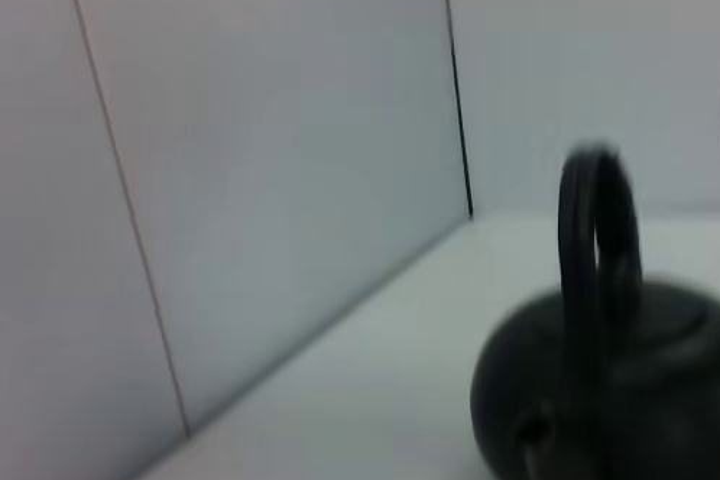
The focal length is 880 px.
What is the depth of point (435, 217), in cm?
79.6
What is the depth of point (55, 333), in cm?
45.8
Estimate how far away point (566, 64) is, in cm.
76.0
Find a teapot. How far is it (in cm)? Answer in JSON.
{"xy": [628, 424], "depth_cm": 33.7}
